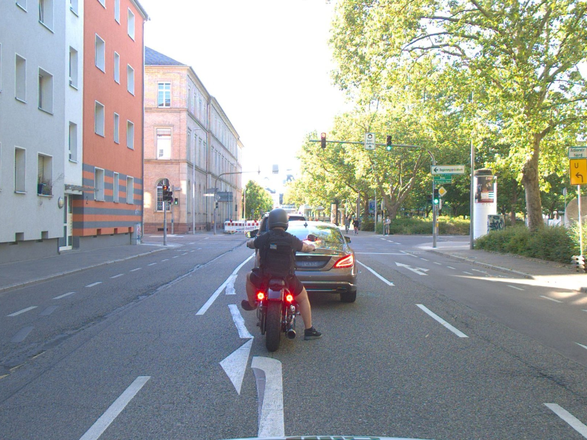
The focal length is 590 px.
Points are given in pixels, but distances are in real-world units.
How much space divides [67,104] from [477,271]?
52.1 ft

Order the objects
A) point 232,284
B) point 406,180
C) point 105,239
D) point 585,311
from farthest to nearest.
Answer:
1. point 406,180
2. point 105,239
3. point 232,284
4. point 585,311

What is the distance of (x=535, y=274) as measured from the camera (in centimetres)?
1684

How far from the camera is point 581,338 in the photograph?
25.9 feet

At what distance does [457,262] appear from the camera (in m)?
21.8

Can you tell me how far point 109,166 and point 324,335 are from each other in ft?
72.8

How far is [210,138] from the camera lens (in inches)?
2478

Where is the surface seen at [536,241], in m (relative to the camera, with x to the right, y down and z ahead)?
(8.90, 0.77, 21.59)

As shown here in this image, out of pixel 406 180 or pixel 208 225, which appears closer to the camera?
pixel 208 225

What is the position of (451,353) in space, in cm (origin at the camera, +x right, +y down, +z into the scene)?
(184, 148, 689)

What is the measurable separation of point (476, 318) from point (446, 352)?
2699 mm

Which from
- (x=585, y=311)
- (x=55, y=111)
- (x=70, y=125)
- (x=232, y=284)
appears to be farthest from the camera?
(x=70, y=125)

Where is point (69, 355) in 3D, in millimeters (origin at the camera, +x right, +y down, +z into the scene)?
(-2581, 1482, 6863)

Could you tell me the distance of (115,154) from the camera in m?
28.3

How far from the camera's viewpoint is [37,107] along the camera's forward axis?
19.6 meters

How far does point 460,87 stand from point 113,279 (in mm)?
18086

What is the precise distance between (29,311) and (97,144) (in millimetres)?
16732

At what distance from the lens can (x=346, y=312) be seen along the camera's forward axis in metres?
9.77

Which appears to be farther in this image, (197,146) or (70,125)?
(197,146)

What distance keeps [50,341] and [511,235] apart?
20860mm

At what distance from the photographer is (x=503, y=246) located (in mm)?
25049

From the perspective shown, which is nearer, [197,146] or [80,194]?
[80,194]

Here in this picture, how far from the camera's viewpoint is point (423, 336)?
25.9 feet
